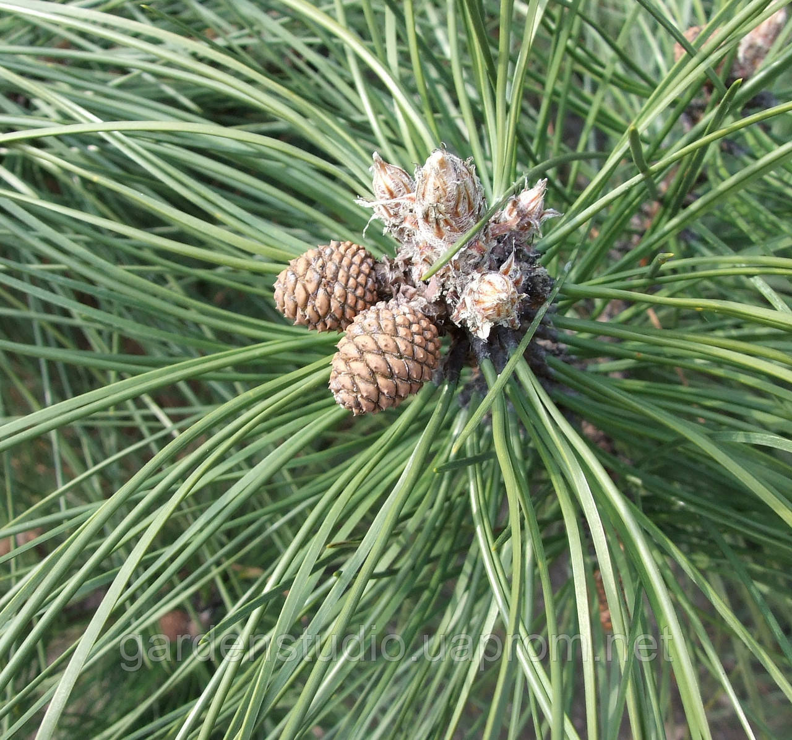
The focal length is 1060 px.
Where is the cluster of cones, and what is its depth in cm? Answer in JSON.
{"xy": [401, 289], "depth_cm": 24.1}
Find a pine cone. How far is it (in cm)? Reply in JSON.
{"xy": [384, 357], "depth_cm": 22.1}
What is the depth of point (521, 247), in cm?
23.3
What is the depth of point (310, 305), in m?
0.235
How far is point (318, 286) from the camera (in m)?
0.235
